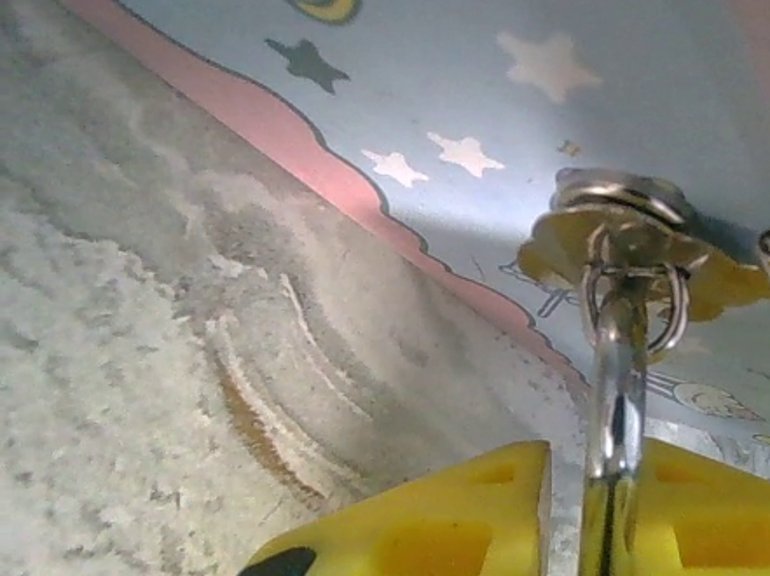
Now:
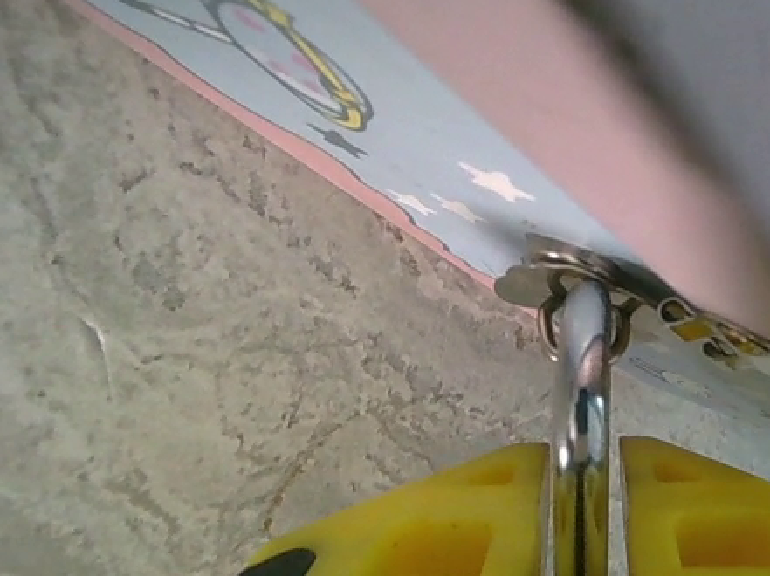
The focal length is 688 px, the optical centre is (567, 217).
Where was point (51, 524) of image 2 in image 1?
out of view
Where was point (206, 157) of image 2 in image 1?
[101, 533]
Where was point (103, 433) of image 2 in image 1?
out of view
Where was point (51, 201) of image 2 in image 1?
out of view
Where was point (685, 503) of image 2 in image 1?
on the gripper
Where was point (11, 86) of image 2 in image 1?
out of view
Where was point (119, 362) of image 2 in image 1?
out of view
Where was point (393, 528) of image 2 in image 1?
on the gripper
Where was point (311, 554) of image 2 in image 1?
on the gripper
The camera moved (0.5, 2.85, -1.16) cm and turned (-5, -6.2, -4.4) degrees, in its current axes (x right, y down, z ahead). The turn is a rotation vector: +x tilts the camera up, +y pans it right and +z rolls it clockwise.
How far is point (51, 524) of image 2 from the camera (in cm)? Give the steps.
In image 1: out of view, so can't triangulate
Estimated depth ≈ 7.8 cm
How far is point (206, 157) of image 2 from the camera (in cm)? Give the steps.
In image 1: (101, 533)
Lens distortion: small
Corrected for the turn = (101, 533) rotated by (5, 6.2, 4.4) degrees = (197, 416)
Parallax in y = 416 - 157 = 259 px
Pixels from centre = 416 - 217 = 199 px
Depth = (focal length · move down - pixels from centre · move ahead) / parallax = (688 · 2.85 - 199 · (-1.16)) / 259 = (1960.8 - (-230.84)) / 259 = 2191.64 / 259 = 8.5 cm
